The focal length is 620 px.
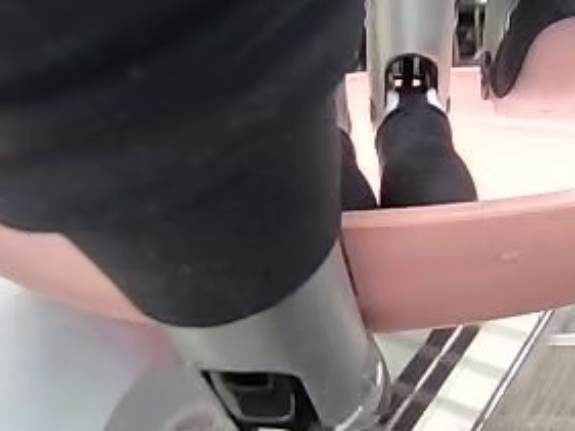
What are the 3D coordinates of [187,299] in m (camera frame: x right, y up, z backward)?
(-0.012, -0.010, -0.073)

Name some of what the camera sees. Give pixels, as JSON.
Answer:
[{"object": "cup", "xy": [50, 415]}]

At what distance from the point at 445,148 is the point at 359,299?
5.4cm

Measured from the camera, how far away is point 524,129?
0.202 m

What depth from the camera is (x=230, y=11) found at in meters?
0.053

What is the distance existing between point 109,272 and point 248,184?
2.3 cm

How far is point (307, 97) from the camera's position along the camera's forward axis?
0.204 feet

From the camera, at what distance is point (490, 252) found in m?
0.088

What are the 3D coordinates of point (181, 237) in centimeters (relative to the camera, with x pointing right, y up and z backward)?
(-1.1, -0.2, -6.6)

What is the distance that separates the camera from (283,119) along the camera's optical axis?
6.1cm

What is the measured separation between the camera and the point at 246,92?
2.26 inches

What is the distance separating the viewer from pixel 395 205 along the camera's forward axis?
12.5 centimetres

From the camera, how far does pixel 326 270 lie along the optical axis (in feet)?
0.255

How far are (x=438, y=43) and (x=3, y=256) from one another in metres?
0.104
